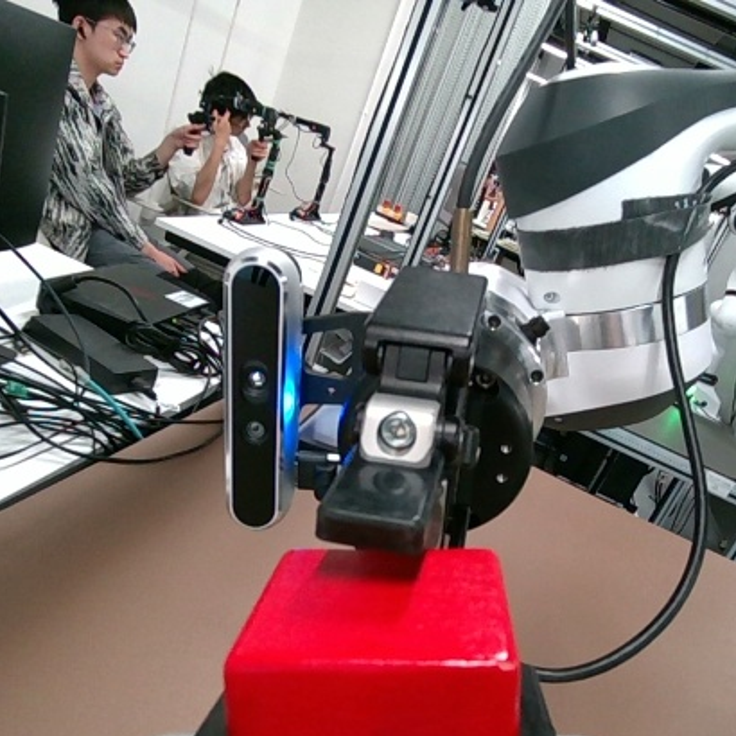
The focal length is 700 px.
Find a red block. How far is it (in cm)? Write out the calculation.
Position in the image: (374, 665)
Edge pixels: (227, 705), (517, 705)
Size in pixels = 517 - 227 = 290 px
Physical size: about 4.9 cm
Distance = focal length * physical size / size in pixels = 700 * 4.9 / 290 = 11.8 cm
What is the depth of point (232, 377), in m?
0.211
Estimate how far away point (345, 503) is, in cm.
13.3
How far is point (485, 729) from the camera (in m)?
0.116
